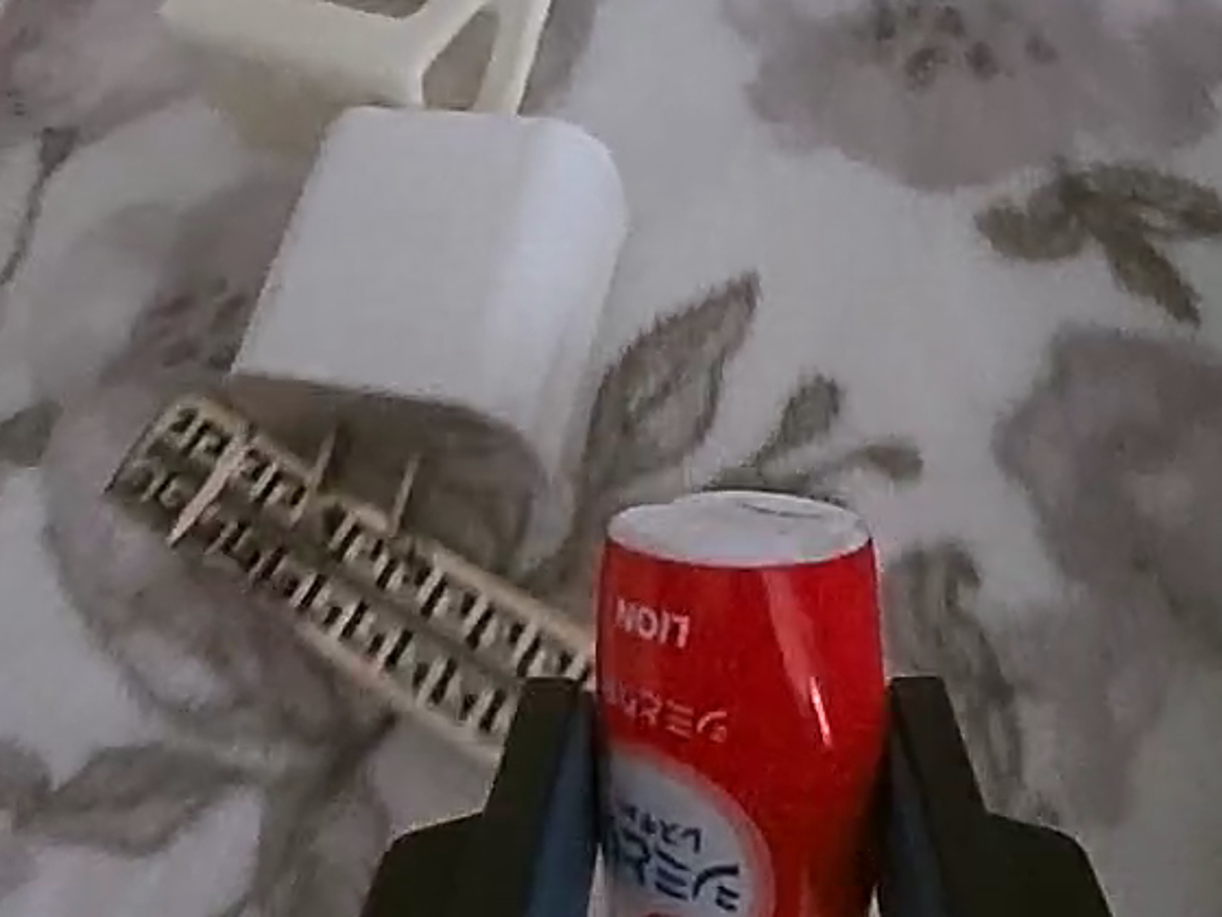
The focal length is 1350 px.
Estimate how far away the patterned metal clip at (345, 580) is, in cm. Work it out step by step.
Actual size ≈ 2.3 cm
Edges: (301, 638), (411, 497)
Apparent size = √((411 − 301)² + (638 − 497)²) = 179 px
Distance = focal length × actual size ÷ apparent size = 1350 × 2.3 ÷ 179 = 17.3 cm
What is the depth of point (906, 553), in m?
0.166
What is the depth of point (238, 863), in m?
0.166
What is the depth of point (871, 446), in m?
0.172
